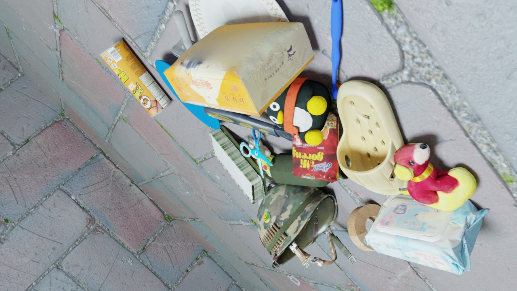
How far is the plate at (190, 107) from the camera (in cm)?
92.5
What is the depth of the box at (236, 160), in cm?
97.6
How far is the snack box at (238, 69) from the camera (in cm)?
57.8
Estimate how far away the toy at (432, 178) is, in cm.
57.2
